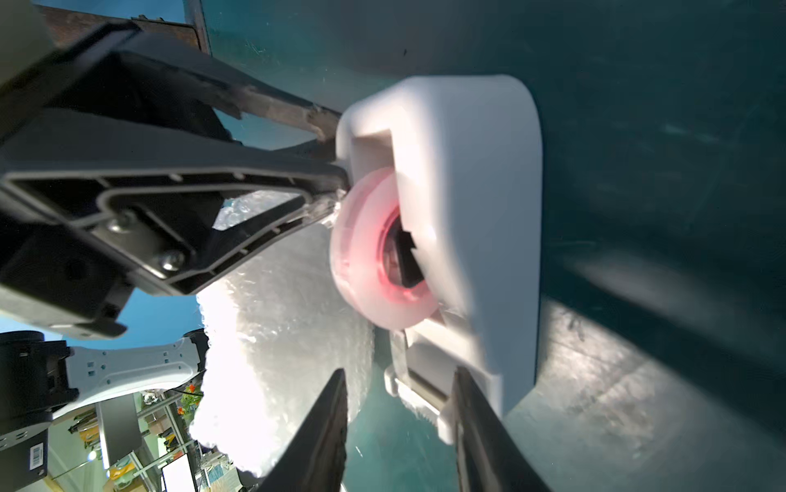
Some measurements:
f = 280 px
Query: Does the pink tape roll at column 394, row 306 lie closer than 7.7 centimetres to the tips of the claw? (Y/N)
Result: Y
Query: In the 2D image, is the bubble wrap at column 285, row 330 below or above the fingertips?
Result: Above
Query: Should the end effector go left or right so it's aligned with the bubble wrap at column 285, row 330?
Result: Left
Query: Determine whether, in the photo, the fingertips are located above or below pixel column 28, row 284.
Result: Below
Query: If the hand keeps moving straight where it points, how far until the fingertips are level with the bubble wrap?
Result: ~4.7 centimetres
